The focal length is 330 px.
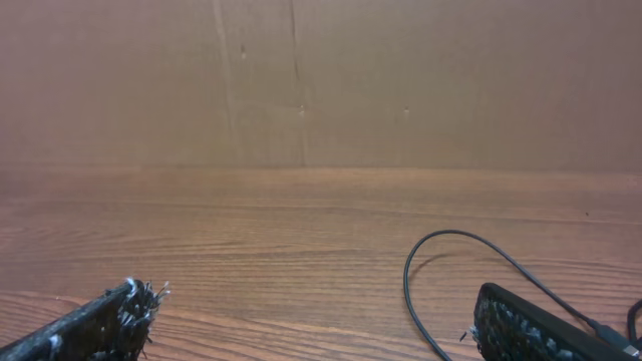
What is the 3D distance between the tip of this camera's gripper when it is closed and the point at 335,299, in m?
0.259

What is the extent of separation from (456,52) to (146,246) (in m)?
0.558

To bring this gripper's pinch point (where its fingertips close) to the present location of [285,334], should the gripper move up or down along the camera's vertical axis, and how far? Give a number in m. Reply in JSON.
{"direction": "down", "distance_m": 0.110}

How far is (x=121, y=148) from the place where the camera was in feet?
2.405

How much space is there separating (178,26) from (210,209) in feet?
1.142

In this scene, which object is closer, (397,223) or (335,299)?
(335,299)

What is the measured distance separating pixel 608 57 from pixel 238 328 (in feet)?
2.095

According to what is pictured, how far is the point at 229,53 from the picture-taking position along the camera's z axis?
0.601 metres

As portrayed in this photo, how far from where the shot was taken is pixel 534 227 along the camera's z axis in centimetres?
42.3

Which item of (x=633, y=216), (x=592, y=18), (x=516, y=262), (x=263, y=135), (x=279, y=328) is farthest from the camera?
(x=263, y=135)

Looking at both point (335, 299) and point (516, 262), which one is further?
point (516, 262)

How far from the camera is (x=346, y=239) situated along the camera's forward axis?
16.94 inches

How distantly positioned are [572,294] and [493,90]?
345 millimetres

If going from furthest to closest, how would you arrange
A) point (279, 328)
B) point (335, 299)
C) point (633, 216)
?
point (633, 216), point (335, 299), point (279, 328)

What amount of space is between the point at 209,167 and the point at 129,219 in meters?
0.208

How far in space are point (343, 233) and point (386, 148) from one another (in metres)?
0.236

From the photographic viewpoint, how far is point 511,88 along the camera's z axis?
533mm

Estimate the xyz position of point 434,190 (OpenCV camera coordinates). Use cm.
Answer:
(19.2, 1.8, 53.3)

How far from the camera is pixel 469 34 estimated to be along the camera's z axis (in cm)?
51.4

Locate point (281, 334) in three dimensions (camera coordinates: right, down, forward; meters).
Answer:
(-0.034, 0.145, 0.303)

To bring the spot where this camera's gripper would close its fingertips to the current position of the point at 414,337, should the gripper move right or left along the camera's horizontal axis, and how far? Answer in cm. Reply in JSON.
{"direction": "right", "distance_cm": 8.7}

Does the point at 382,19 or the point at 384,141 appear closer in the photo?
the point at 382,19

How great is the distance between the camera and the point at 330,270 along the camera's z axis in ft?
1.239

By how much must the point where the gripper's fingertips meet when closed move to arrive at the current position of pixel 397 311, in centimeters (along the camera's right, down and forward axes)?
(7.8, 9.4, 22.2)

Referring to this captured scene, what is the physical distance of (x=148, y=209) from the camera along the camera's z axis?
549 millimetres

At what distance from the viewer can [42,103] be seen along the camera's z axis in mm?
726

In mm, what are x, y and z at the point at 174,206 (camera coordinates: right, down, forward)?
(-244, 46, 550)
